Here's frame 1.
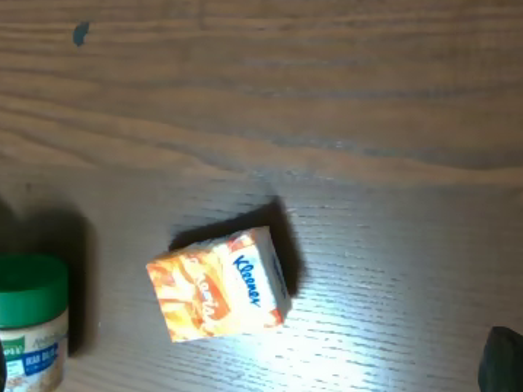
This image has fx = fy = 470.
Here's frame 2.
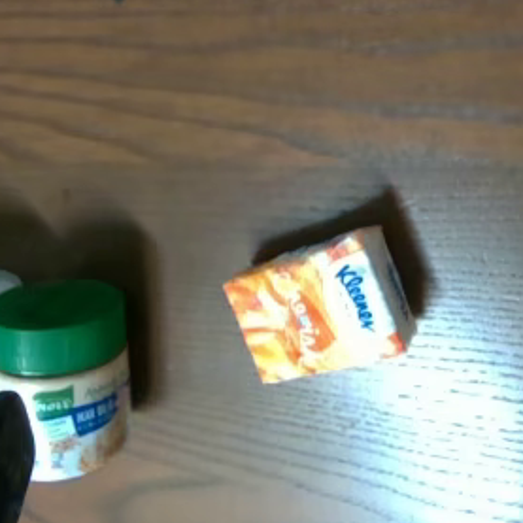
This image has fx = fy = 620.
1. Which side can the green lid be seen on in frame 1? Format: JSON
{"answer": "left"}
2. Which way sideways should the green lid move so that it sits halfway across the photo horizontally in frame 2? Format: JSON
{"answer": "right"}
